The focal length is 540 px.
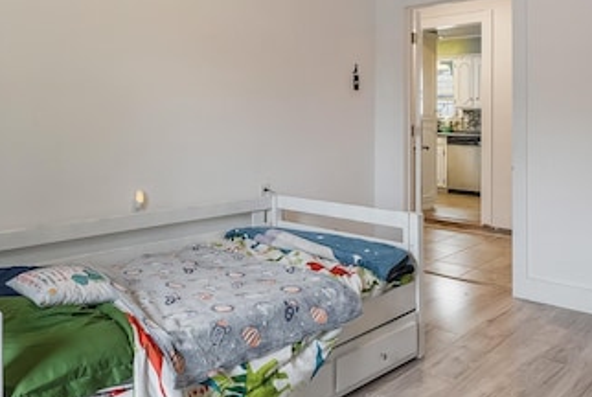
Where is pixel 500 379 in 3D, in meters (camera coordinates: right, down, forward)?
(0.91, 0.79, 2.59)

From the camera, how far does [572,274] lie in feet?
11.5

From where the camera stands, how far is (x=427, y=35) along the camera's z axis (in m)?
6.35

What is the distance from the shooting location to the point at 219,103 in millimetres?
3031

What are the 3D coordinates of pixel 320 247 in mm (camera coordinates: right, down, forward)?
(116, 222, 2684)

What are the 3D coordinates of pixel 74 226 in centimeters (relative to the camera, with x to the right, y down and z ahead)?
(-99, 12, 239)

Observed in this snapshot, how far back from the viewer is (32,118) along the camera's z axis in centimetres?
224

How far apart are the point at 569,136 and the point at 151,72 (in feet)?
8.38

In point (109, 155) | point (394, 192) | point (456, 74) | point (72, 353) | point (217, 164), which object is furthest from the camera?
point (456, 74)

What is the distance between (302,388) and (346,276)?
1.59ft

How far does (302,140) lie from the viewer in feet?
11.9

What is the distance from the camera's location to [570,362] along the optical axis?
2.76 meters

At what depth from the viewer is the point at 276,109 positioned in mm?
3396

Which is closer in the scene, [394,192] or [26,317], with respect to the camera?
[26,317]

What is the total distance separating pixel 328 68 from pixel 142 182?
5.59 feet

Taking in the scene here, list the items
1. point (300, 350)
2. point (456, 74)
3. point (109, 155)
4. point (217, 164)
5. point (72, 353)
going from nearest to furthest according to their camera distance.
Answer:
point (72, 353) < point (300, 350) < point (109, 155) < point (217, 164) < point (456, 74)

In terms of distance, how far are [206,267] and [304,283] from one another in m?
0.49

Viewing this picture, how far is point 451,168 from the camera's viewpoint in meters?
7.54

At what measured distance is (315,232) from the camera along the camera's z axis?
9.59 ft

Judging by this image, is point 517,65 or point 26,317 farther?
point 517,65

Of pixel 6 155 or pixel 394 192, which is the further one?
pixel 394 192

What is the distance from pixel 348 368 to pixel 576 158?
2.06 metres

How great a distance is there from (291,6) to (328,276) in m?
1.94
